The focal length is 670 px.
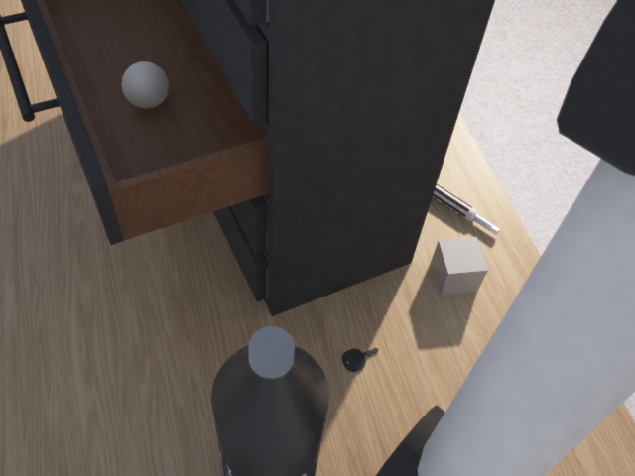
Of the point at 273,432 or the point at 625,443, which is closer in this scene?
the point at 273,432

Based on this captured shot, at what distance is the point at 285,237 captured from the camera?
67.8 centimetres

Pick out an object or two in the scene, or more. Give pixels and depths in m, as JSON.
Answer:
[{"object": "ball", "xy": [145, 84], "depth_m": 0.660}, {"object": "cube", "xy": [458, 266], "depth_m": 0.800}, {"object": "screwdriver", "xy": [461, 208], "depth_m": 0.895}, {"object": "key", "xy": [356, 358], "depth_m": 0.772}]

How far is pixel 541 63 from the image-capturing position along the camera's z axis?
2457 mm

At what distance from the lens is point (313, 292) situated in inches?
31.44

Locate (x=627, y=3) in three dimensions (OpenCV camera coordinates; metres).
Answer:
(0.094, -0.071, 0.204)

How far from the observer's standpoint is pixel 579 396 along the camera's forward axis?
332mm

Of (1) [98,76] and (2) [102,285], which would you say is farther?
(2) [102,285]

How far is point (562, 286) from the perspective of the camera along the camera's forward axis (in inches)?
11.84

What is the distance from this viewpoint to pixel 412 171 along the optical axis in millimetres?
688

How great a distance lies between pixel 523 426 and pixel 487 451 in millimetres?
47

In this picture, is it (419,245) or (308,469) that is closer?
(308,469)

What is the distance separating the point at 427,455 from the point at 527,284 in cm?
21.2

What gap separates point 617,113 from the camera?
219mm

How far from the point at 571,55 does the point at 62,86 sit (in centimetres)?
230.4

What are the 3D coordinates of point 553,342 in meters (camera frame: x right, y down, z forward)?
(0.112, 0.050, 0.319)

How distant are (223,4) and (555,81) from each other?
83.92 inches

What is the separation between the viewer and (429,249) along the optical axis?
0.872 metres
